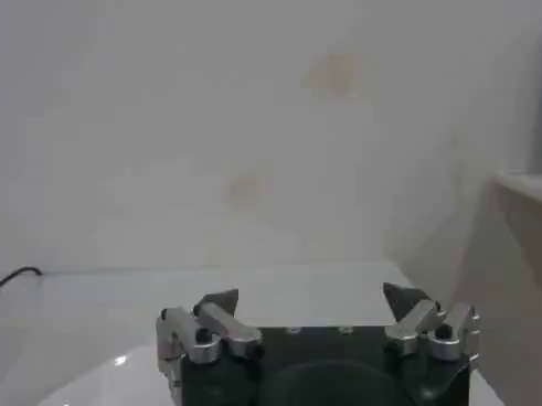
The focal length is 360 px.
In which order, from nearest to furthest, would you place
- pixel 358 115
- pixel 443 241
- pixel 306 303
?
pixel 306 303, pixel 358 115, pixel 443 241

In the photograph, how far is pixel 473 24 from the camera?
548 millimetres

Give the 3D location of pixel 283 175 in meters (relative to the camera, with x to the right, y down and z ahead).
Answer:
(0.022, -0.045, 0.606)

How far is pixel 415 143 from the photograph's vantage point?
597 mm

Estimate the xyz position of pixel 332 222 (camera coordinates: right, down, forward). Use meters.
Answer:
(0.110, 0.034, 0.629)

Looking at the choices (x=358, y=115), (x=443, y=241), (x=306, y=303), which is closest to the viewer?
(x=306, y=303)

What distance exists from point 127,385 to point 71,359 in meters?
0.11

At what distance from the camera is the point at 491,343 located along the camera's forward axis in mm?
700

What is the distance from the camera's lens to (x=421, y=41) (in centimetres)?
55.4

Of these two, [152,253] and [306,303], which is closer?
[306,303]

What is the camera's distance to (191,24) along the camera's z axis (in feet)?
1.78

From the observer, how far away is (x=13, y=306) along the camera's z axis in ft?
1.81

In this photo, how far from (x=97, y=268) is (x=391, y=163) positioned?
1.767 feet

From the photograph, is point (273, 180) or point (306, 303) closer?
point (306, 303)

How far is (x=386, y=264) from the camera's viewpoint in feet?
2.08

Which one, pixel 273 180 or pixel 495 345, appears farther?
pixel 495 345

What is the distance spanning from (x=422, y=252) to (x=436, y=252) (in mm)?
28

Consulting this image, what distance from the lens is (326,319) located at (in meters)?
0.48

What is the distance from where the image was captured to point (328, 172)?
0.61 meters

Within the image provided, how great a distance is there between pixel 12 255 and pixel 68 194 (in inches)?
5.95

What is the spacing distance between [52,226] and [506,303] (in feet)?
2.79

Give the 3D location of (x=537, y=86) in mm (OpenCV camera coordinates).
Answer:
(449, -197, 576)

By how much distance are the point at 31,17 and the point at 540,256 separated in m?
0.94
